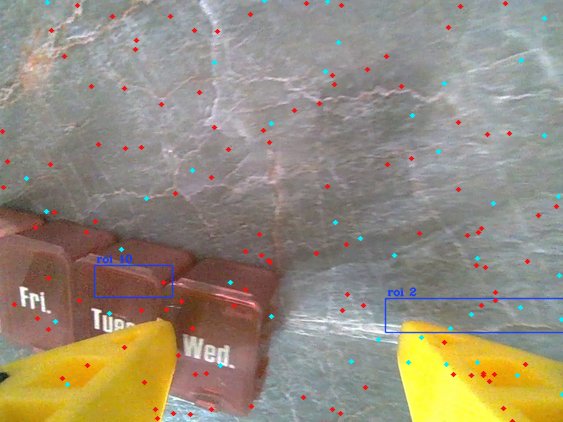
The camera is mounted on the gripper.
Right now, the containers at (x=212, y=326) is 2.0 cm from the gripper tips.
